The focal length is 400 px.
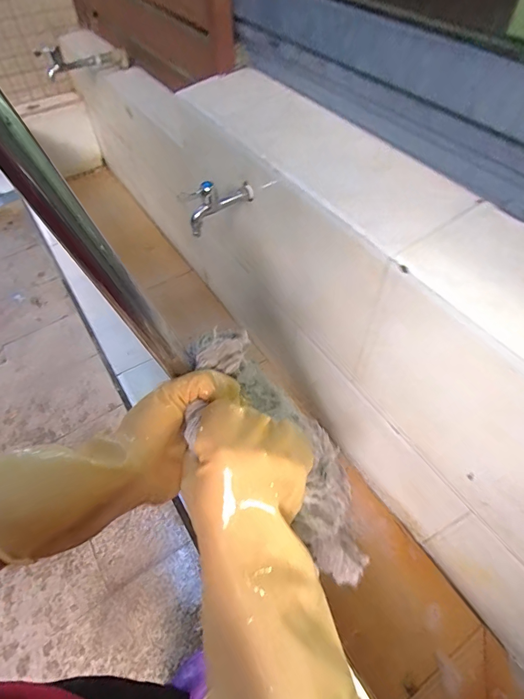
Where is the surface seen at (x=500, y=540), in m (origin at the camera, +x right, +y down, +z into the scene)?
(0.347, 0.278, 0.579)

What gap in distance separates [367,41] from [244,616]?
0.71m

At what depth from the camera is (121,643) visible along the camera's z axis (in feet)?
3.79

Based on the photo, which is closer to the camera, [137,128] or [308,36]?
[308,36]

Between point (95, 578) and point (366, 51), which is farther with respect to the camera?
point (95, 578)

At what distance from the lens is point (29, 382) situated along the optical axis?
1760 mm

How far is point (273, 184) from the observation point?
0.71 m

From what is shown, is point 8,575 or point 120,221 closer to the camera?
point 8,575

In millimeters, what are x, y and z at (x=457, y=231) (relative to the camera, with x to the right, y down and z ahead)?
(252, -152, 511)

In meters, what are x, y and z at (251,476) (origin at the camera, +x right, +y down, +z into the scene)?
(-0.006, 0.080, 0.251)

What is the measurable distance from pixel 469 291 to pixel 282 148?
40.8 cm

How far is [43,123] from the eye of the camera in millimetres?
1558

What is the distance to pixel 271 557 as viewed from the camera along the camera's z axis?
25.6cm

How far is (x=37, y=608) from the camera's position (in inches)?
47.81

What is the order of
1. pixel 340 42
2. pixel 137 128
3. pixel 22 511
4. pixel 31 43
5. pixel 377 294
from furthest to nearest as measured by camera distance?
pixel 31 43 → pixel 137 128 → pixel 340 42 → pixel 377 294 → pixel 22 511

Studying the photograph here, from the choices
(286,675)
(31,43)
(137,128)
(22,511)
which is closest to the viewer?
(286,675)

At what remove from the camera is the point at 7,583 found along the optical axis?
124.5 cm

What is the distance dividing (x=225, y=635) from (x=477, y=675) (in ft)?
2.42

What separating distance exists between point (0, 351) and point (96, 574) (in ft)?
3.73

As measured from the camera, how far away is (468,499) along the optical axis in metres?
0.60

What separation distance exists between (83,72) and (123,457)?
1486 millimetres

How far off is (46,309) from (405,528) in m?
1.93

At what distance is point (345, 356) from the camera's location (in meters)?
0.75
